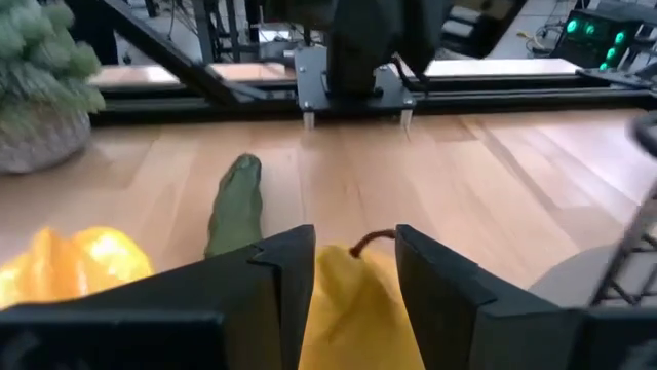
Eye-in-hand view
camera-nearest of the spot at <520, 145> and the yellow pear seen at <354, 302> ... The yellow pear seen at <354, 302>.
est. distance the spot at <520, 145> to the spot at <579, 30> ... 361.1 cm.
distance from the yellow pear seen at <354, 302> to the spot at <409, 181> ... 19.9 cm.
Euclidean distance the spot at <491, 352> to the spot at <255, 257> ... 4.5 cm.
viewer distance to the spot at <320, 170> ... 30.0 cm.
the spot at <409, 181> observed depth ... 28.8 cm.
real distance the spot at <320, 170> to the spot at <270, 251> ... 23.0 cm.
